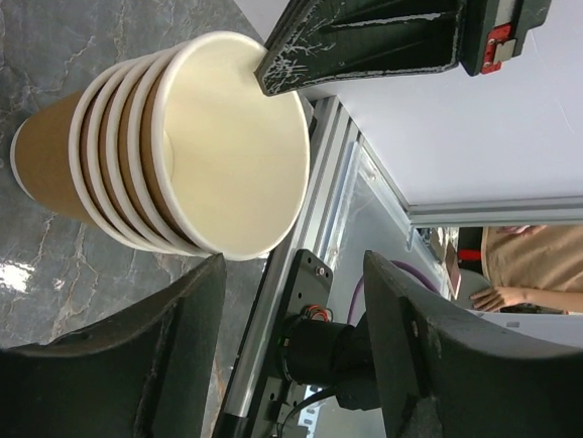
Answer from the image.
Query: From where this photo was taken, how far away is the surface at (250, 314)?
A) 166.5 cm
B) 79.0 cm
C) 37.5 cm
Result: C)
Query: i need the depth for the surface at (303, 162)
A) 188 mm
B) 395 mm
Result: A)
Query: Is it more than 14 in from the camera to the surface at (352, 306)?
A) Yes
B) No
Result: A)
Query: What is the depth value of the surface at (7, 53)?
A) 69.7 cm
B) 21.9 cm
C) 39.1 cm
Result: B)
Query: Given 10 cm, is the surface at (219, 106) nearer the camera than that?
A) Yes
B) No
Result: B)
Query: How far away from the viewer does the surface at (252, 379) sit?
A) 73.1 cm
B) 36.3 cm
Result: B)
